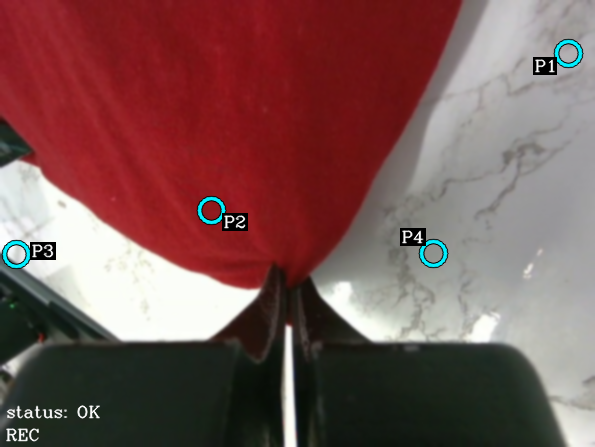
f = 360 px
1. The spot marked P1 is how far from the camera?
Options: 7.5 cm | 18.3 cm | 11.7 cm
7.5 cm
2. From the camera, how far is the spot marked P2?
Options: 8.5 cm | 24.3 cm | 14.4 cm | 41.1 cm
14.4 cm
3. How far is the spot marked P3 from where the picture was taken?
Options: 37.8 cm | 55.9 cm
37.8 cm
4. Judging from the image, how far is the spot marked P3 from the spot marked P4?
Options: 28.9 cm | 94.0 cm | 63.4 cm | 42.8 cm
42.8 cm
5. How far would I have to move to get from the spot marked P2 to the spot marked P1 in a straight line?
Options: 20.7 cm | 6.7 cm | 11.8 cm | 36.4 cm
11.8 cm
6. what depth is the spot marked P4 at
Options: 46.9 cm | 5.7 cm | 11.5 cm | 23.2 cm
11.5 cm
